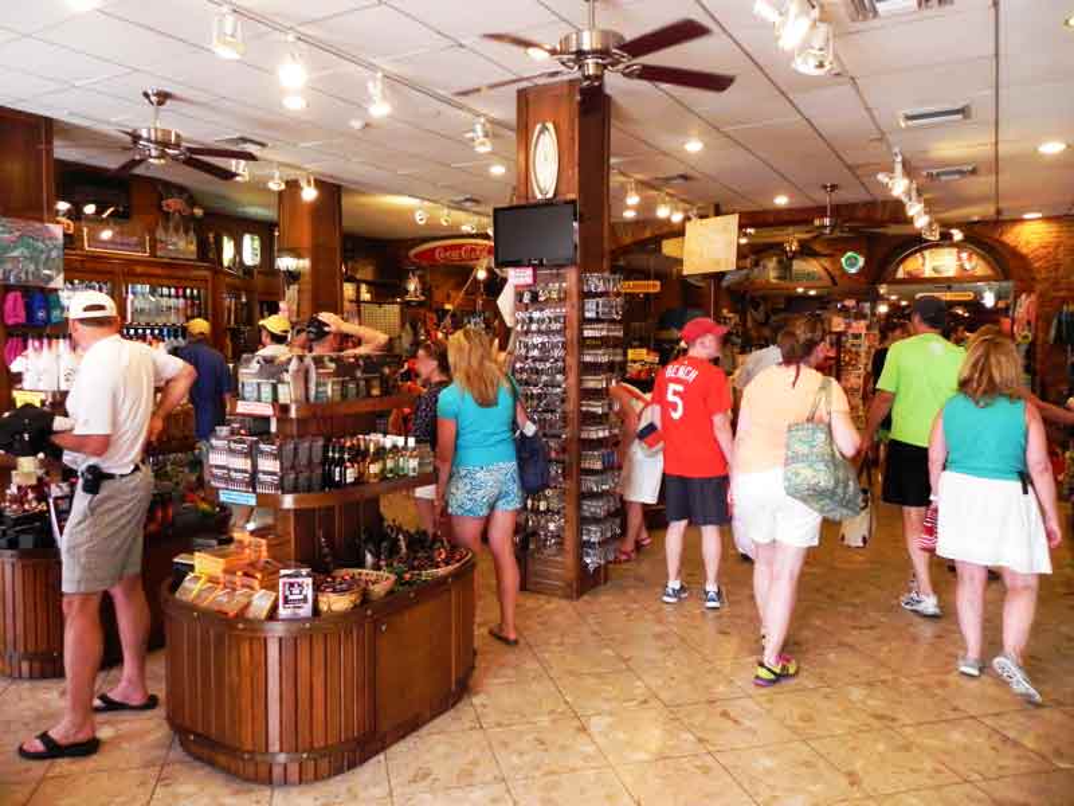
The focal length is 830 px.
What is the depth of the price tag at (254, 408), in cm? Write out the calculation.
Edge pixels: (235, 407), (274, 410)
Actual span: about 14.8 cm
Apparent span = sqrt((274 - 235)^2 + (410 - 407)^2) = 39 px
Distance from the camera = focal length * actual span / apparent span = 830 * 14.8 / 39 = 315.0 cm
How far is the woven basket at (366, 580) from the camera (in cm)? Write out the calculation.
Edge pixels: (333, 574), (395, 581)
Actual span: about 24.5 cm
Apparent span = sqrt((395 - 333)^2 + (581 - 574)^2) = 62 px
Distance from the camera = focal length * actual span / apparent span = 830 * 24.5 / 62 = 328.0 cm
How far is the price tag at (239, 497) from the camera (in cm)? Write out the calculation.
Edge pixels: (217, 496), (257, 499)
Actual span: about 14.7 cm
Apparent span = sqrt((257 - 217)^2 + (499 - 496)^2) = 40 px
Distance from the camera = focal length * actual span / apparent span = 830 * 14.7 / 40 = 305.0 cm
